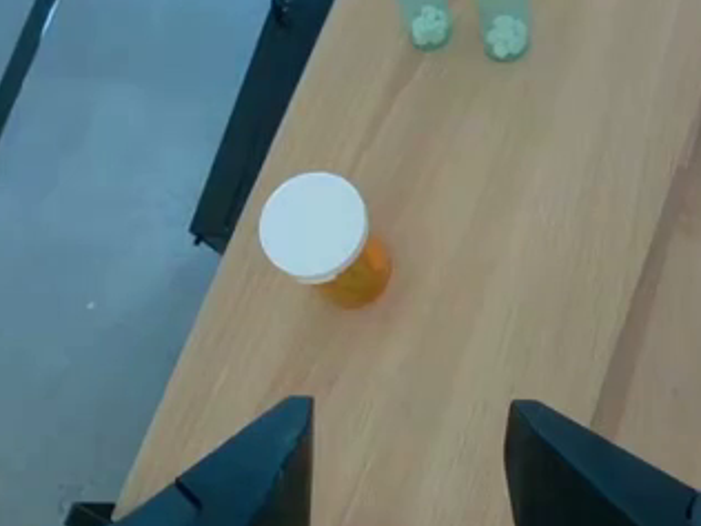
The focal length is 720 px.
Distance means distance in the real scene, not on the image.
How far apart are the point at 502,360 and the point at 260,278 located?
0.125m

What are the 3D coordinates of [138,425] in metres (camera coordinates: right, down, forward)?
(-0.393, 0.301, 1.312)

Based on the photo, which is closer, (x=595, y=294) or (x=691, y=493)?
(x=691, y=493)

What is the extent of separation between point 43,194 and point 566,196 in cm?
143.4

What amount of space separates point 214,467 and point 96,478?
135.8cm

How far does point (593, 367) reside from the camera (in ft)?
1.013

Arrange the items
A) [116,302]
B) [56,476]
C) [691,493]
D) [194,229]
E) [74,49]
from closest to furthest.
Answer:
[691,493], [194,229], [56,476], [116,302], [74,49]

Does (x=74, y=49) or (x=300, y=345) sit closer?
(x=300, y=345)

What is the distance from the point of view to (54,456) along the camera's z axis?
1336mm

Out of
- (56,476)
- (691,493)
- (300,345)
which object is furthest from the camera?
(56,476)

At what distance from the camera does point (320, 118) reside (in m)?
0.381

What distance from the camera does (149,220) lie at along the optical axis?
1458 millimetres

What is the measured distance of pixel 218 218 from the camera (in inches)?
38.32

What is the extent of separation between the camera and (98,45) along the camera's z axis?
1.647 metres

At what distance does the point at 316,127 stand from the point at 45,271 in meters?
1.264

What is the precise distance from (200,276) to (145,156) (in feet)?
1.028

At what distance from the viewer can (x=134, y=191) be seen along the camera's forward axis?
1.491 metres

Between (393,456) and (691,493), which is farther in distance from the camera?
(393,456)

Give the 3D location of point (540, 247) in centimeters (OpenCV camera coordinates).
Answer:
(8.8, -0.7, 33.4)

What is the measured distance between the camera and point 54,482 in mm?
1318

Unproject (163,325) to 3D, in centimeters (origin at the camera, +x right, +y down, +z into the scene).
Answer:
(-35.9, 12.0, 137.0)

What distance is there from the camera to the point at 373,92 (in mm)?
379

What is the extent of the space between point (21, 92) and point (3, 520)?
0.945 meters
